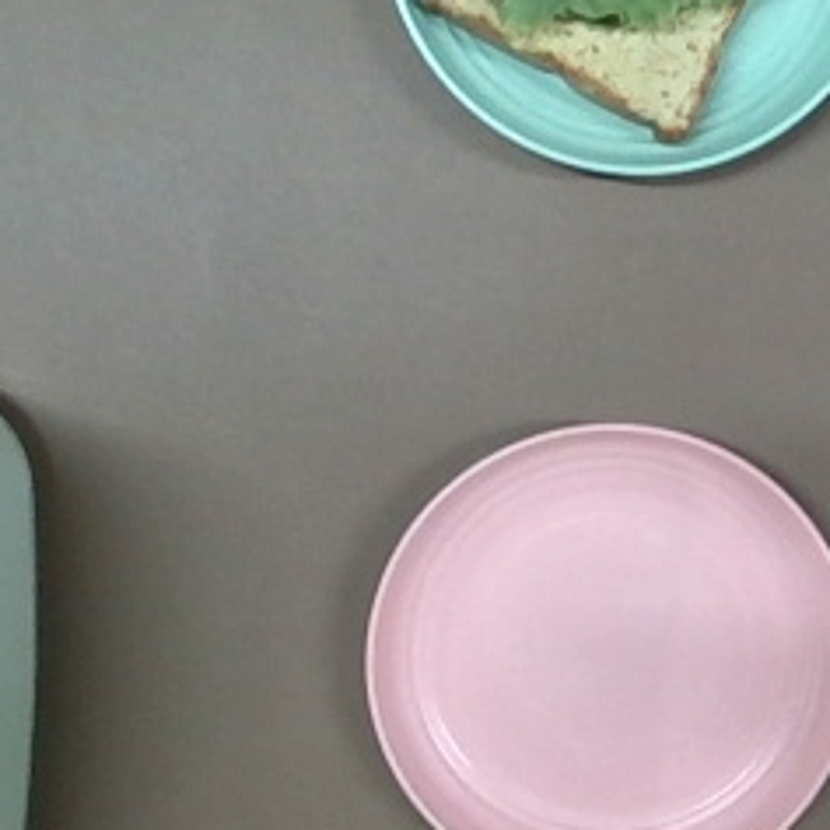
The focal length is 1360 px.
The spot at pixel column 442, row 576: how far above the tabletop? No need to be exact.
approximately 0.00 meters
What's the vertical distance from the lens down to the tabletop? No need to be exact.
approximately 0.56 meters
